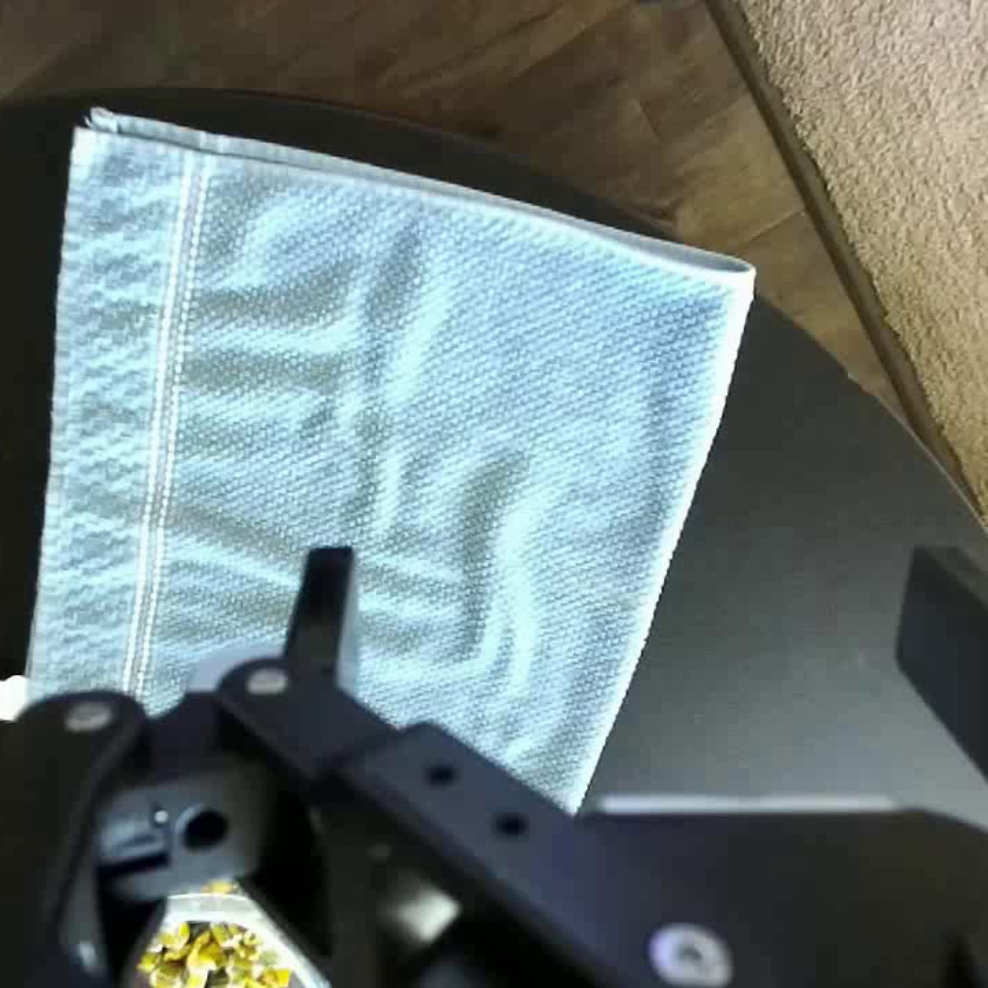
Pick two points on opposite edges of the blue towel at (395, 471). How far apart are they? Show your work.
True size ~ 34.0 cm
Opposite edges: (51, 401), (680, 530)
Size in the image = sqrt((680 - 51)**2 + (530 - 401)**2) = 642 px
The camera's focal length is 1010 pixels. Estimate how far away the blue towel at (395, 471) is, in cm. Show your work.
Depth = focal length * true size / size in the image = 1010 * 34.0 / 642 = 53.5 cm
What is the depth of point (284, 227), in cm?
49.2
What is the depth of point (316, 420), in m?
0.530
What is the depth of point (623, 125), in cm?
114.2
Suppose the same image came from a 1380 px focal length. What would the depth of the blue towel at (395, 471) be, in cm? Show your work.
Depth = focal length * true size / size in the image = 1380 * 34.0 / 642 = 73.1 cm
